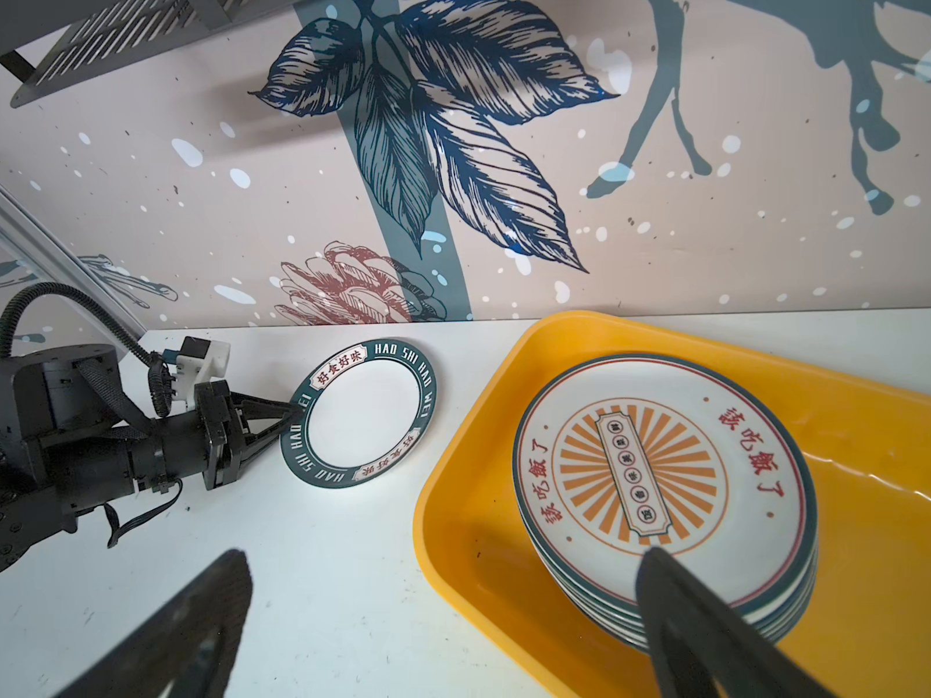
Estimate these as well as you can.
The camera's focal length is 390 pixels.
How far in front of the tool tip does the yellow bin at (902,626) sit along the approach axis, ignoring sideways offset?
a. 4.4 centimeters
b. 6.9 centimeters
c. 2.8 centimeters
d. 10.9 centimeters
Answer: b
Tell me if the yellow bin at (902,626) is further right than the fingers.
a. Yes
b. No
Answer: a
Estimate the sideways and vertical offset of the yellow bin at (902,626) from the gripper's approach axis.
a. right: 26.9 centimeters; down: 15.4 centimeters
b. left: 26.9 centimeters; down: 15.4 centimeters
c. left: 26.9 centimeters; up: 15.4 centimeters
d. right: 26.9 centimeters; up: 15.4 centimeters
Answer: a
